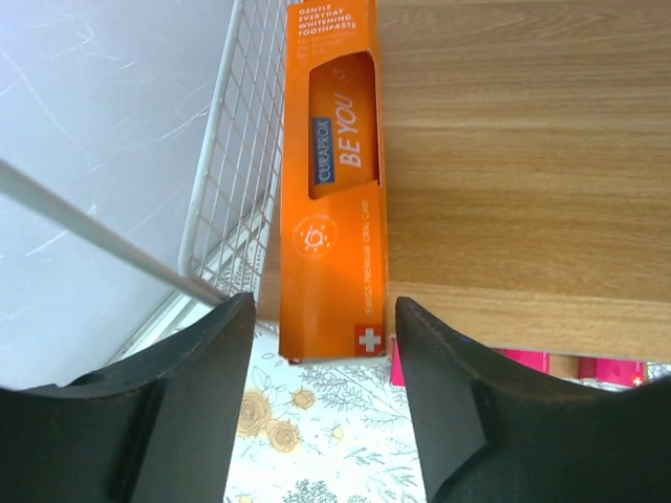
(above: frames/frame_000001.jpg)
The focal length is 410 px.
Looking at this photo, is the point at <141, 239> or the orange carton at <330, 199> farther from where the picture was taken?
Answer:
the point at <141, 239>
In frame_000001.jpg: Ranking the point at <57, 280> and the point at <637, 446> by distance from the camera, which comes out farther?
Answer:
the point at <57, 280>
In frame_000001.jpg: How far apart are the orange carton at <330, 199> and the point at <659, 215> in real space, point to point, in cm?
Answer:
13.4 cm
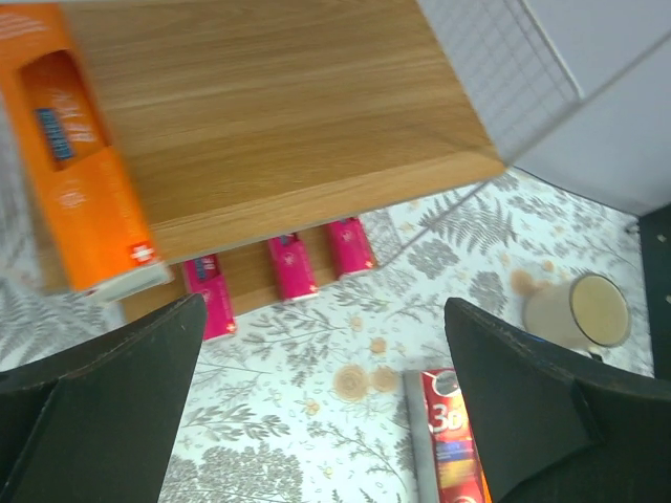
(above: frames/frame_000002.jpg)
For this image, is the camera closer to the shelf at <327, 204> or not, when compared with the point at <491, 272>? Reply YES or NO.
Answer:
YES
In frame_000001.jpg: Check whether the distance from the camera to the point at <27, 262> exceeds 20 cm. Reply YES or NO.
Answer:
YES
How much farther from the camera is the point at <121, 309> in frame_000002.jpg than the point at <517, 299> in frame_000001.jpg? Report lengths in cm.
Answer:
26.6 cm
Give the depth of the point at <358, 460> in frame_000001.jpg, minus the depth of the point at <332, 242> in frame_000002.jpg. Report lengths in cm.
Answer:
-10.3 cm
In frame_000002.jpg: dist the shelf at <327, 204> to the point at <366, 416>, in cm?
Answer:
30.4 cm
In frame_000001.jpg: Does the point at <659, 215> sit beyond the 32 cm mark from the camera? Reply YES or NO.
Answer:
NO
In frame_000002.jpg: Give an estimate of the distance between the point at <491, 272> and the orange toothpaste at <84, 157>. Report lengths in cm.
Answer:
51.1 cm
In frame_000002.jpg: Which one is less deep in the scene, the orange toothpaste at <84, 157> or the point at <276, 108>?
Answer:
the orange toothpaste at <84, 157>
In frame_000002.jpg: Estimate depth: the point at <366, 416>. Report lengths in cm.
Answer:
46.0 cm
